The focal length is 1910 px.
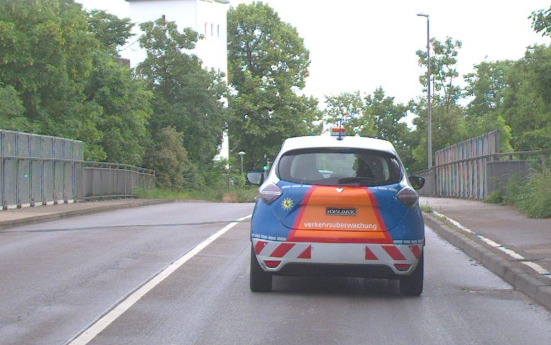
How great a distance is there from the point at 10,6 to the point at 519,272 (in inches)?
1751

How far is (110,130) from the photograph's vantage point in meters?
65.8

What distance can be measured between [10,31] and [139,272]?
138 feet

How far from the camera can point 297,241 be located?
17.6 metres

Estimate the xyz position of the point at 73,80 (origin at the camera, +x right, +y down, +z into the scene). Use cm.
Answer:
(-671, -302, 6378)

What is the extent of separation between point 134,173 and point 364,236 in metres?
47.9

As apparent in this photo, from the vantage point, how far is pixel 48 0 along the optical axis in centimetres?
6391

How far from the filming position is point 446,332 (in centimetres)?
1516

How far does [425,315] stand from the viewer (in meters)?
17.0

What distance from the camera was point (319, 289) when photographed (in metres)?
19.2

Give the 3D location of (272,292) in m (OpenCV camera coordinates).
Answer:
(-0.03, 1.11, 17.91)

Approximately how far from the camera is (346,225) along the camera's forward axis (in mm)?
17627

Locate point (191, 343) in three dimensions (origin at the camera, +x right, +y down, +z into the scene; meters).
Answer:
(-0.62, 1.26, 14.21)

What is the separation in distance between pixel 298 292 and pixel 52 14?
4686 cm

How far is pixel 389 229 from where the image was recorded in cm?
1769

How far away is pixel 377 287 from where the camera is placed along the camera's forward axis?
17681 millimetres
